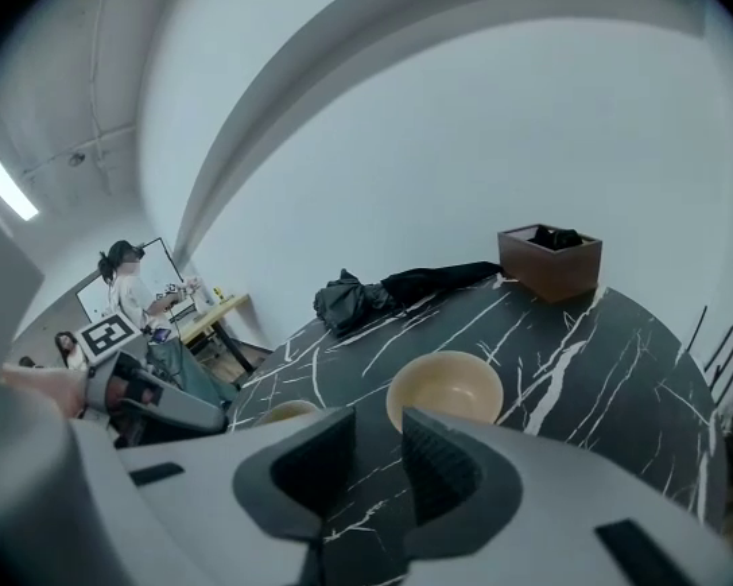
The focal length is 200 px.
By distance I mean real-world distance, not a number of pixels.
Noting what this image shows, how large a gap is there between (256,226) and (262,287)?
446 millimetres

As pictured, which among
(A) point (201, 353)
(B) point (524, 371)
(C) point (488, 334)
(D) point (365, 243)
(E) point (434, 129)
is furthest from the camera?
(A) point (201, 353)

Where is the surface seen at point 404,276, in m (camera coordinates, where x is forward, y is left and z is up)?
(0.476, -0.091, 0.039)

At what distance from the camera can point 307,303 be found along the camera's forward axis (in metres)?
1.101

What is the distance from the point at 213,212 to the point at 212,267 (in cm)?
72.0

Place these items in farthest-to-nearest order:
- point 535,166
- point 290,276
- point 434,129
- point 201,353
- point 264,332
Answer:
point 201,353 > point 264,332 > point 290,276 > point 434,129 > point 535,166

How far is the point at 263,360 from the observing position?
186.1 cm

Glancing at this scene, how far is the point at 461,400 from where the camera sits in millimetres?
203

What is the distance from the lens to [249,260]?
48.15 inches

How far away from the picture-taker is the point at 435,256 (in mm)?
600

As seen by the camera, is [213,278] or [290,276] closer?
[290,276]

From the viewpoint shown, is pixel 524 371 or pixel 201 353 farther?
pixel 201 353

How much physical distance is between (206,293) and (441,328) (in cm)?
292.7

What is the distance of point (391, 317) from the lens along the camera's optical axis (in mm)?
444

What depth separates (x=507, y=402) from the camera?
18.4 cm

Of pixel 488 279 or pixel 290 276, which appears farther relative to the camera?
pixel 290 276

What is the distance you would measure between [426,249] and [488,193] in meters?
0.239

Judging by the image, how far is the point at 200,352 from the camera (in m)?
2.611

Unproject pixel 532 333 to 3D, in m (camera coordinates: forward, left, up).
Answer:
(0.253, -0.256, -0.059)

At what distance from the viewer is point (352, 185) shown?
63.1 centimetres

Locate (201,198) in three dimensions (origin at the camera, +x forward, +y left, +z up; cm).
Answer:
(112.7, 112.1, 65.5)

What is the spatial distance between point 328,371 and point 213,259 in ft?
6.091

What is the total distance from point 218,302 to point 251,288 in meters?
0.572
